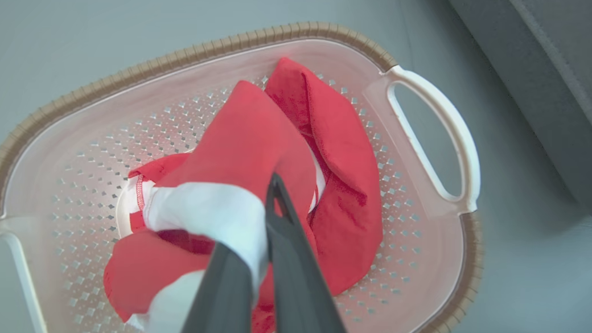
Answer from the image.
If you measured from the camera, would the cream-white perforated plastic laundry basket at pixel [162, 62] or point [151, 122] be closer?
The cream-white perforated plastic laundry basket at pixel [162, 62].

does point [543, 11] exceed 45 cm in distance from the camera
No.

